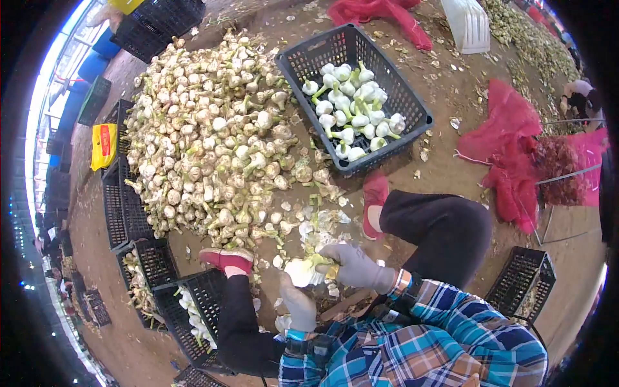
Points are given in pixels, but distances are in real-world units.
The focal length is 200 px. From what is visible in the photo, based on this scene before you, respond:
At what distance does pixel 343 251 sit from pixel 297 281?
10.8 centimetres

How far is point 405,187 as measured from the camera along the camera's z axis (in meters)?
0.66

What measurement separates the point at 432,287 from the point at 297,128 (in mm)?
669

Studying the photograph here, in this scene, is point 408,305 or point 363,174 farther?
point 363,174

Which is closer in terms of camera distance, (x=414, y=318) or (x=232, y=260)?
(x=414, y=318)

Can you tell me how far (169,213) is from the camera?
0.67 m

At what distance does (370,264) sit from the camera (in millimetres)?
326

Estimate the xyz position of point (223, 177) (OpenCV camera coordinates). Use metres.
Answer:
(-0.326, -0.078, 0.661)

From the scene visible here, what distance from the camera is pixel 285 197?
727mm

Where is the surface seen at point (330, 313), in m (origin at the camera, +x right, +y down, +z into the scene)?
(0.065, 0.430, 0.655)

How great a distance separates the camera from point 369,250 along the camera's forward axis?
677mm

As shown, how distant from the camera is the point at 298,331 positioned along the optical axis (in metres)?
0.33

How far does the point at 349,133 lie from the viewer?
62.7 cm

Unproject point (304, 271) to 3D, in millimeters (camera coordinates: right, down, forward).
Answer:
(-17, 135, 352)

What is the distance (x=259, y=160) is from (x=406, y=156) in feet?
1.71

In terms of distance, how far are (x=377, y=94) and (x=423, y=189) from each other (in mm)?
379

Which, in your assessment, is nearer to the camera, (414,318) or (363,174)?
(414,318)

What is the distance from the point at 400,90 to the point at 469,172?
0.46 meters

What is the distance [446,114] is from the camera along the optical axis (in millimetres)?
635

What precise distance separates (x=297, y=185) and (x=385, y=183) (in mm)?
312

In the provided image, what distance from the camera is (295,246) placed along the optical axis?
28.87 inches
